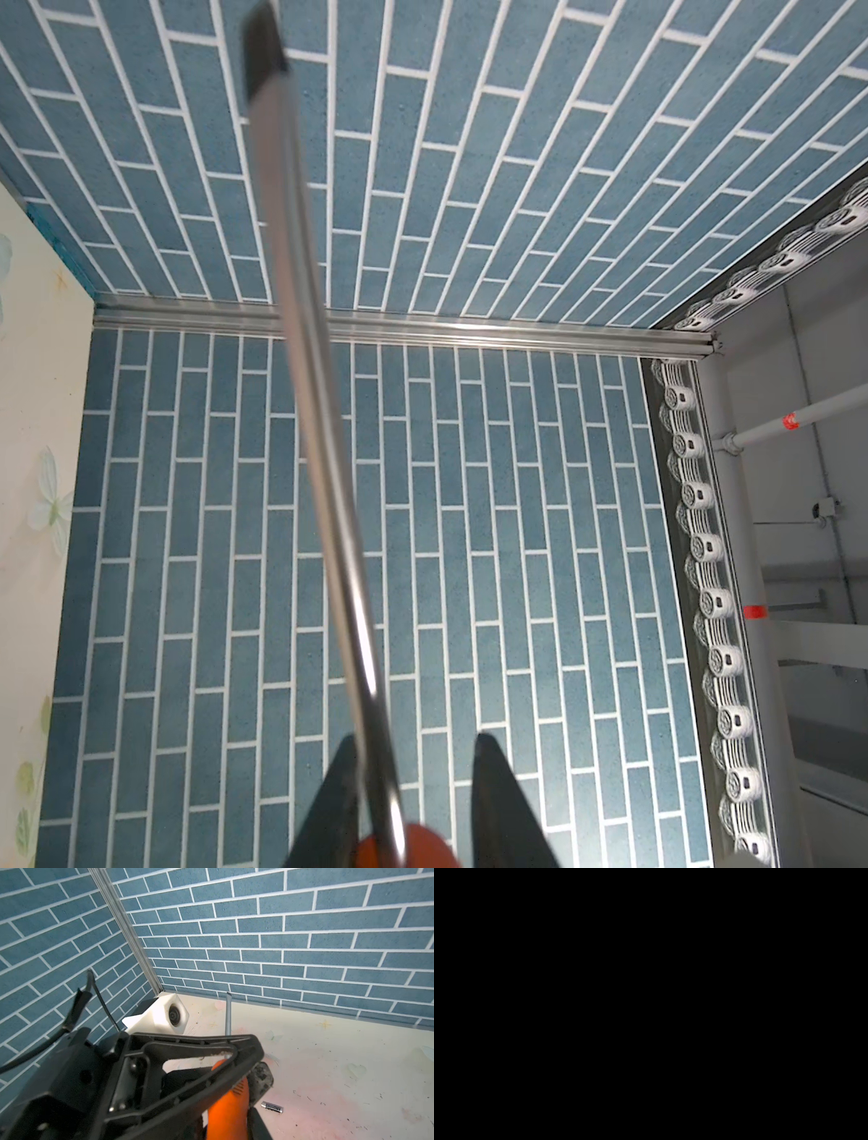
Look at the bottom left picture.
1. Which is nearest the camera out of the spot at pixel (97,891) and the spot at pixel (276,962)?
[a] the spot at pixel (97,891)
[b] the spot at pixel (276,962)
b
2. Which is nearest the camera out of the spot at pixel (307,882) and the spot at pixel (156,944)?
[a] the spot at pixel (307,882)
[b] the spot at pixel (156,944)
a
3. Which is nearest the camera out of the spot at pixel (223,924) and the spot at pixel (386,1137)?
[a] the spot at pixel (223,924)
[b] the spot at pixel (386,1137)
b
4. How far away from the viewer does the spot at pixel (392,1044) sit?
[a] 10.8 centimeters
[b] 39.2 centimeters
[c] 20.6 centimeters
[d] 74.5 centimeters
b
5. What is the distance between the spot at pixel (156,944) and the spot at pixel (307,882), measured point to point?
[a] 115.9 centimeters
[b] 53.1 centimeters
b
